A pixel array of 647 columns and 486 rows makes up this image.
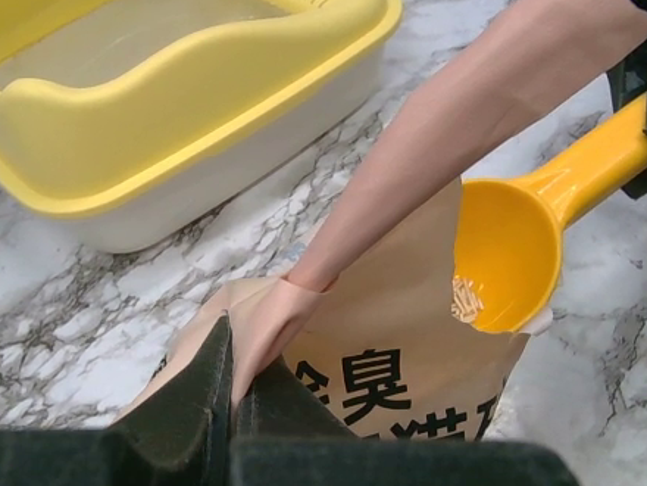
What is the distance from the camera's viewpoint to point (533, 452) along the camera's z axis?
35 mm

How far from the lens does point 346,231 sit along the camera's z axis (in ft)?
0.323

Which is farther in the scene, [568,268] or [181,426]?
[568,268]

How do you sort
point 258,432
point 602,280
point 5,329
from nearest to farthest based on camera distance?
point 258,432, point 602,280, point 5,329

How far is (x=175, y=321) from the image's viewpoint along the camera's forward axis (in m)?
0.418

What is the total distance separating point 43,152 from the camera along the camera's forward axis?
366 mm

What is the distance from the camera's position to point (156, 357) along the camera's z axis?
1.316 feet

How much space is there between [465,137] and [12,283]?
0.471 m

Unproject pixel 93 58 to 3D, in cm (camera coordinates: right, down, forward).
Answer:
(-23.9, -19.2, 58.2)

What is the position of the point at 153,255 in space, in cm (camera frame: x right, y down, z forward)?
(-13.9, 1.0, 46.0)

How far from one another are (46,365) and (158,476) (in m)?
0.420

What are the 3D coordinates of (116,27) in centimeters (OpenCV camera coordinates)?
(-21.4, -22.3, 58.3)

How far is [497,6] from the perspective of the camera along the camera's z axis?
2.005 feet

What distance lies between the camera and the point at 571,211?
0.210m

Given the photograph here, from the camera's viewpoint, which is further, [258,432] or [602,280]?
[602,280]

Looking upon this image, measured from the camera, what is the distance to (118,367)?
399 mm

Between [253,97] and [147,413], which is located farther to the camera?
[253,97]

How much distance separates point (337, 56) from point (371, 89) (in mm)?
85

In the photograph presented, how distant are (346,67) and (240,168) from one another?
0.372 ft

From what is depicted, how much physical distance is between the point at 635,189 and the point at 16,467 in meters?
0.252

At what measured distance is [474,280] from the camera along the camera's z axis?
0.230 m

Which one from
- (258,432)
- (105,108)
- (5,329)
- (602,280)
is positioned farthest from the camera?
(5,329)

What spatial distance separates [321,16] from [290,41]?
0.039 meters
